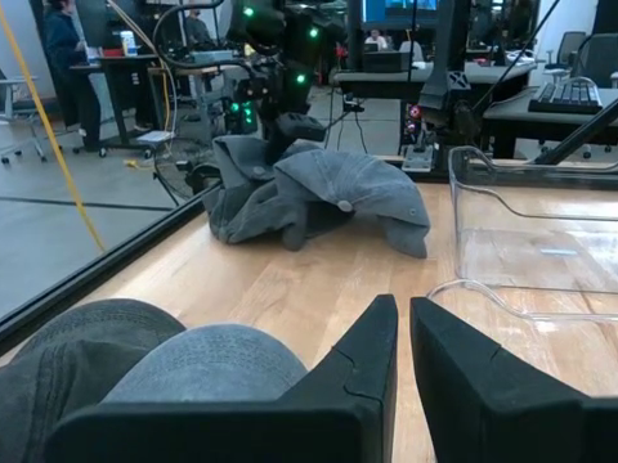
> How far does the hand have to reach forward to get level with the hat located at column 220, row 364? I need it in centimetres. A rough figure will do. Spell it out.
ten centimetres
> Based on this wrist cam shot, is the hat located at column 220, row 364 left of where the TCP is now?
yes
